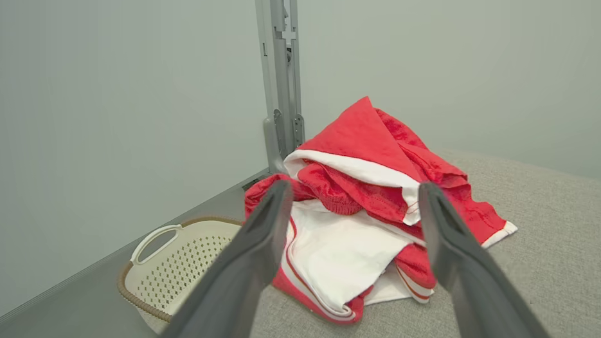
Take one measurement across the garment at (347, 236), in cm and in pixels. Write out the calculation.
Real size ~ 20.3 cm
Endpoints: (281, 289), (443, 160)
Size in pixels = sqrt((443 - 281)**2 + (289 - 160)**2) = 207 px
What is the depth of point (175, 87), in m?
0.708
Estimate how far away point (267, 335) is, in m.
0.246
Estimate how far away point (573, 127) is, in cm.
68.5
